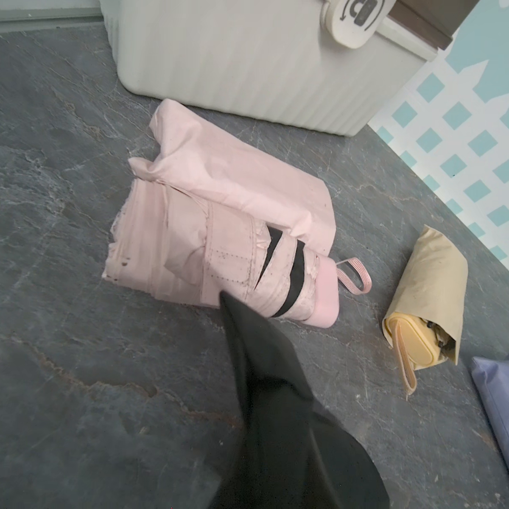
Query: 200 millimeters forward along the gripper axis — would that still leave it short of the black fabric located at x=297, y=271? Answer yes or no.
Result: No.
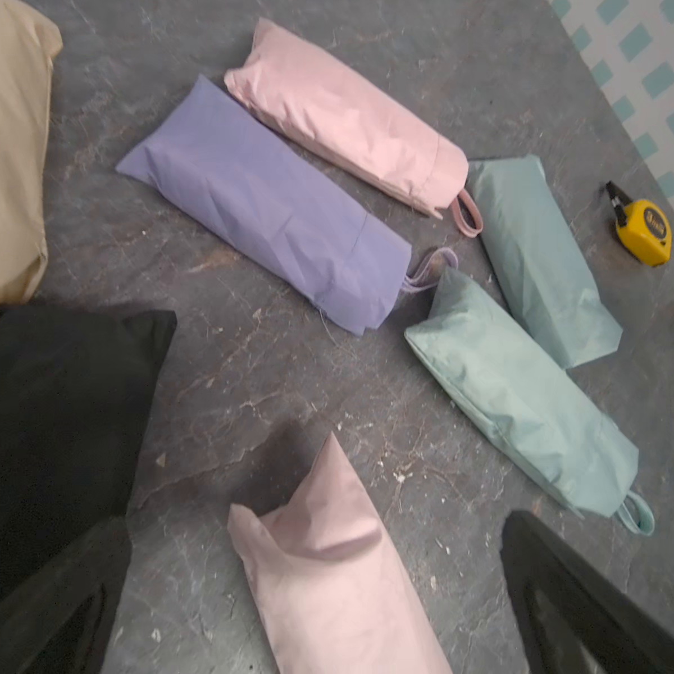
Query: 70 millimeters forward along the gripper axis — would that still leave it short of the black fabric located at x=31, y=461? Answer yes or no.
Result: No.
